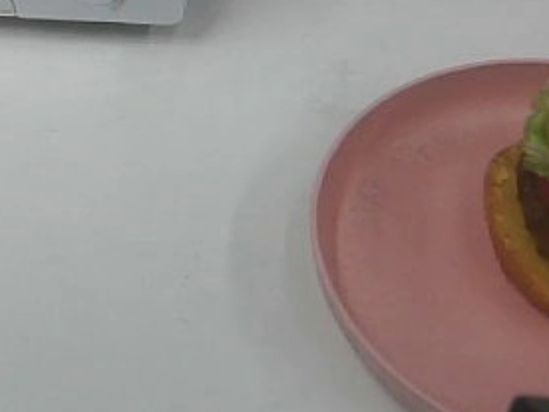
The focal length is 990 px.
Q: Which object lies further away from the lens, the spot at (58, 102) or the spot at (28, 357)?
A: the spot at (58, 102)
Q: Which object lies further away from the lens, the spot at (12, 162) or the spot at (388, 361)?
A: the spot at (12, 162)
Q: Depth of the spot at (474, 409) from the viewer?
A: ~0.39 metres
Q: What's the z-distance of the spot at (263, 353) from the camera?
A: ~0.41 metres
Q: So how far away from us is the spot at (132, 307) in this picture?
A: ~0.43 metres
